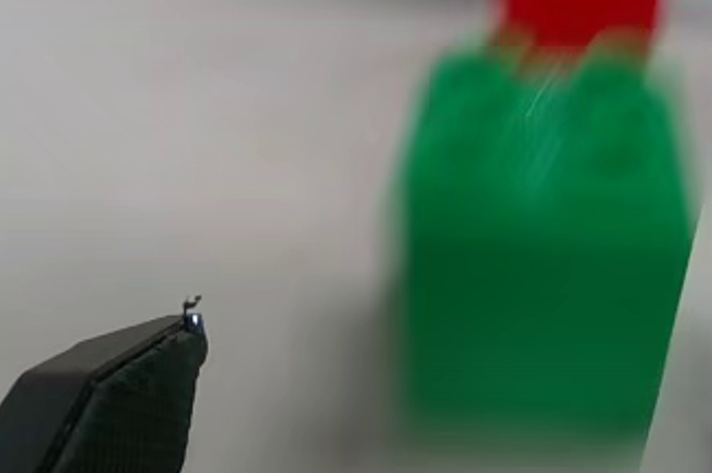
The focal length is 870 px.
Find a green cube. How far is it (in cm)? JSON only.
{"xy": [548, 215], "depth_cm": 9.0}
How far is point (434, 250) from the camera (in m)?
0.093
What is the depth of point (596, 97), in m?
0.103
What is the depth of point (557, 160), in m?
0.094
